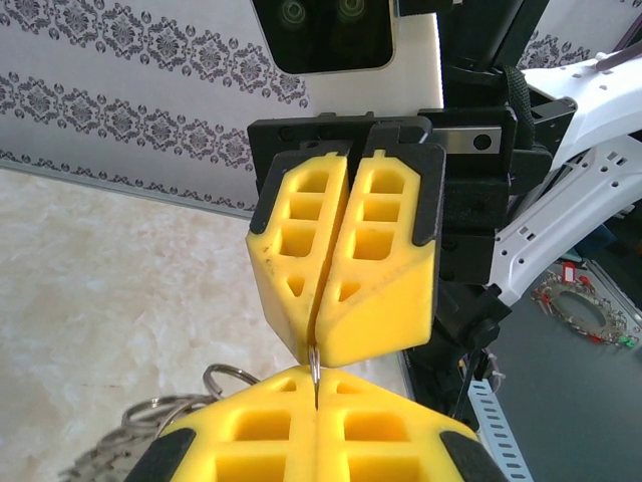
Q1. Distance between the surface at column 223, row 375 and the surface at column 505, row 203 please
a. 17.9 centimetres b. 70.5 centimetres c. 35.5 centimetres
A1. c

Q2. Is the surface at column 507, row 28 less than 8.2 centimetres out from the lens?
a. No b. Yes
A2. a

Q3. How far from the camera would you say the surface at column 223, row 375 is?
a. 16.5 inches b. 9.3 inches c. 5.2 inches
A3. a

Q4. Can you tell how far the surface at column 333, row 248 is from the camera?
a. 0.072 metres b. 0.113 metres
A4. b

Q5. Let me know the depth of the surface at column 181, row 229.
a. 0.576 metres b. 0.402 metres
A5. a

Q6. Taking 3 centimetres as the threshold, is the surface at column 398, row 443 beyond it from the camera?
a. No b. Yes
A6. b

